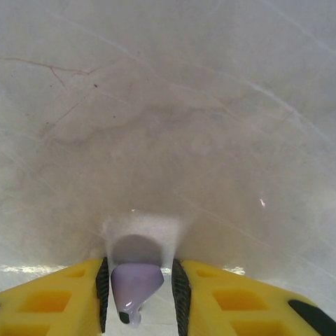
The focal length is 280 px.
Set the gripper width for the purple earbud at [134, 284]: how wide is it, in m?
Edge to edge, the purple earbud at [134, 284] spans 0.014 meters.
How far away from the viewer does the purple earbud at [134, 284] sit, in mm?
The depth of the purple earbud at [134, 284] is 85 millimeters.
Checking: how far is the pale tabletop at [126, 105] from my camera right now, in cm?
Seen from the camera, the pale tabletop at [126, 105] lies at a depth of 6.8 centimeters.
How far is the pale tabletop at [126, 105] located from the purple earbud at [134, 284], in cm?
As the crow flies, the pale tabletop at [126, 105] to the purple earbud at [134, 284] is 5.4 centimeters.
